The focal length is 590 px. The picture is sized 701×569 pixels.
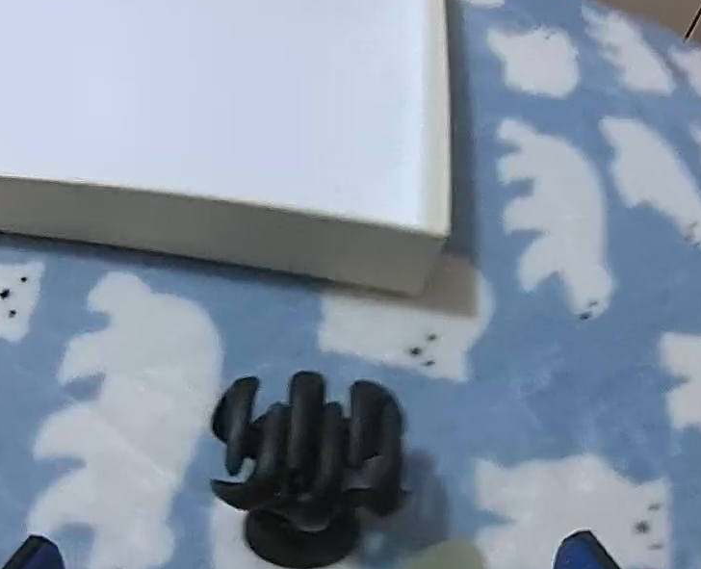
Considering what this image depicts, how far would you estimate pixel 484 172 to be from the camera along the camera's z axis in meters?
0.24

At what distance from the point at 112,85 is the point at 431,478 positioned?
0.20m

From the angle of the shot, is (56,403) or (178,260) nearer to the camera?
(56,403)

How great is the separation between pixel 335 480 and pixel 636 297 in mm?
154

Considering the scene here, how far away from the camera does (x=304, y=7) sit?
0.935 feet

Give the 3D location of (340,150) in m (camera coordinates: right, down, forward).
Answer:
(-0.003, -0.053, 0.229)

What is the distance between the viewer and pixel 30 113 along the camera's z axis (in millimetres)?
220

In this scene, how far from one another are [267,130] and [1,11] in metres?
0.18

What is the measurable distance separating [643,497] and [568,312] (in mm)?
71

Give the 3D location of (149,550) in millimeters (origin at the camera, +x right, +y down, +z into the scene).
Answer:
(-54, 71, 141)

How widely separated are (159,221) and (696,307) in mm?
210

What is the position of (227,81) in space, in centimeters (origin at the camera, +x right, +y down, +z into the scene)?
(-5.1, -8.9, 24.4)

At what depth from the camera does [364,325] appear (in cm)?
19.0

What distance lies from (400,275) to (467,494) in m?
0.07

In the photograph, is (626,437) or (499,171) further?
(499,171)

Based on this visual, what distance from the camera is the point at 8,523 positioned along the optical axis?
0.14m

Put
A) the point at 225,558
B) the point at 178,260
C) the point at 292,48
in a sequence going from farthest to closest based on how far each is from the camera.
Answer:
1. the point at 292,48
2. the point at 178,260
3. the point at 225,558

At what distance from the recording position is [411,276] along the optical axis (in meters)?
0.19

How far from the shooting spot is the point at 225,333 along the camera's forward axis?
7.11 inches

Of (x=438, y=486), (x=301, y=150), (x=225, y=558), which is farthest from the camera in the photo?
(x=301, y=150)

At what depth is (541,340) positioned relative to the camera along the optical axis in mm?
198

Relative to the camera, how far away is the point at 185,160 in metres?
0.22
